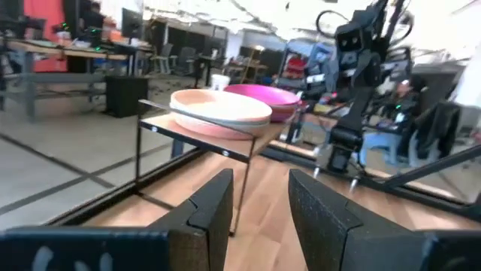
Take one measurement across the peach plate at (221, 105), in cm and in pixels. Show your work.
Physical span: about 17.8 cm
Edge pixels: (170, 98), (271, 113)
Span in the image = sqrt((271 - 170)^2 + (113 - 98)^2) = 102 px
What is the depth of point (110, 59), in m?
3.823
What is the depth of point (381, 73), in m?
0.419
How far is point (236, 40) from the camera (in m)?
4.682
